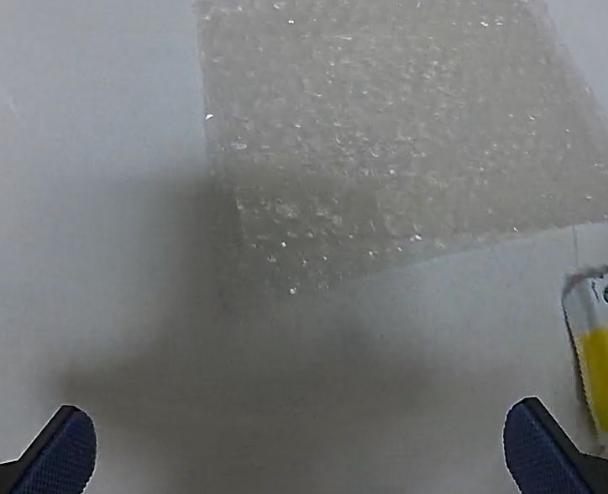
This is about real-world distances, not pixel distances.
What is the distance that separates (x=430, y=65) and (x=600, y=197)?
11.8cm

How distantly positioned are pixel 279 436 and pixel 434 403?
65mm

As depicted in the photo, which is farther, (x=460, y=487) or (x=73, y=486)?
(x=460, y=487)

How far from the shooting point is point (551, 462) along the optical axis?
0.085 m

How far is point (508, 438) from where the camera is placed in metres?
0.108

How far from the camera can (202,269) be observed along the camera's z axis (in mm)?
216

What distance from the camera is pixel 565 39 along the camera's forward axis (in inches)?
11.65

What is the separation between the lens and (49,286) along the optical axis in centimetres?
20.8

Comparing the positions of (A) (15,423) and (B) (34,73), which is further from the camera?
(B) (34,73)

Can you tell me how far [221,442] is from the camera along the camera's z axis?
0.189 metres

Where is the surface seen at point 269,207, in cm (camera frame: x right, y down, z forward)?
(-1.5, -1.7, 22.9)

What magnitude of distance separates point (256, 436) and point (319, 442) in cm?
2.5

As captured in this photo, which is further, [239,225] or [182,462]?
[239,225]

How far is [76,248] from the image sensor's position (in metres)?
0.215

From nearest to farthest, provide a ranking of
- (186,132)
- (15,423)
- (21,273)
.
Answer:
(15,423), (21,273), (186,132)

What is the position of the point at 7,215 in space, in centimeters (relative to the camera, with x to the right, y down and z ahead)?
(-14.2, -1.7, 21.9)

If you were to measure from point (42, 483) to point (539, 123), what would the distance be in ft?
0.920

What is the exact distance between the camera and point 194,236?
22.1 cm

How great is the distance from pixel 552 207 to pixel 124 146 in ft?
0.704

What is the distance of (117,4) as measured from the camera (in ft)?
0.911

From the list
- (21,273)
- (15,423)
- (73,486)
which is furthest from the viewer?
(21,273)

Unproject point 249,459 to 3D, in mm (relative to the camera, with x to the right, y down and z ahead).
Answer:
(-21, 82, 187)

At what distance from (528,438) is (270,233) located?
0.487ft
